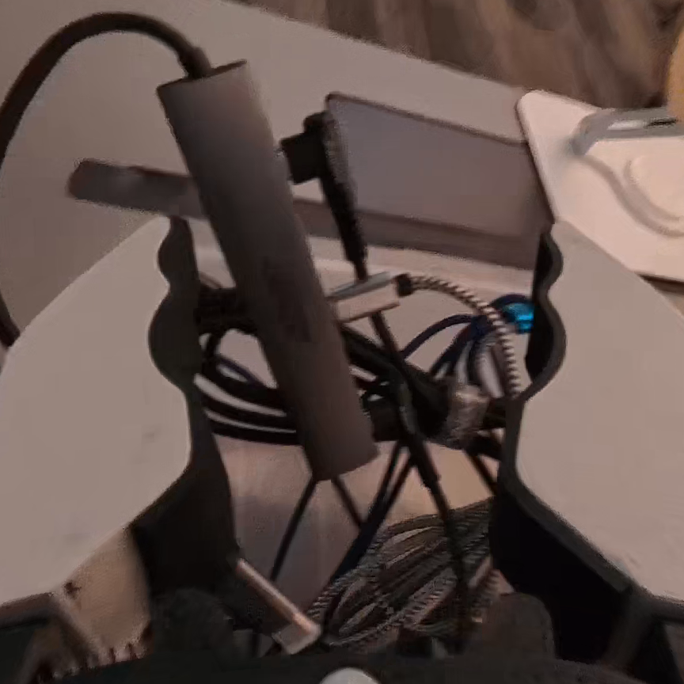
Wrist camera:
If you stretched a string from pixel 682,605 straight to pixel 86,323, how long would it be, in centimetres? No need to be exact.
8 cm
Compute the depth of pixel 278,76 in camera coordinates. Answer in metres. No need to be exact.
0.39 m
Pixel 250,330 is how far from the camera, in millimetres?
183 mm
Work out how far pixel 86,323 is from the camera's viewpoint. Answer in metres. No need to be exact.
0.10 m
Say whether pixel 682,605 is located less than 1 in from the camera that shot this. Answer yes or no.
no
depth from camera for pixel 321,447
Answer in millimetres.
187 mm
